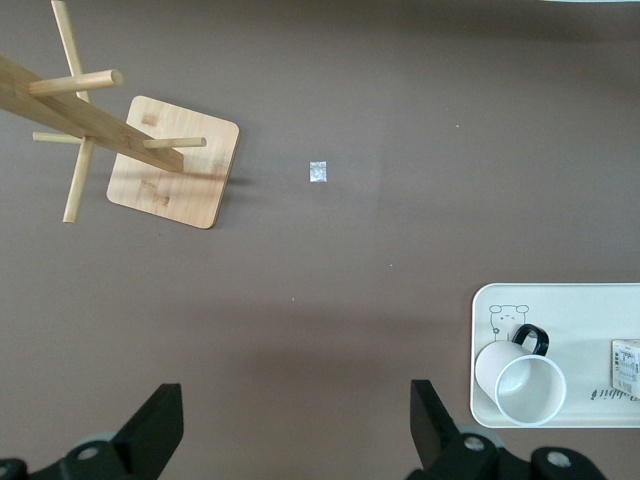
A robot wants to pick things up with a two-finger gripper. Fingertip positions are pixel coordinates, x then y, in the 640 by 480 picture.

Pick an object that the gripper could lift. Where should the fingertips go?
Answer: [[527, 365], [550, 348]]

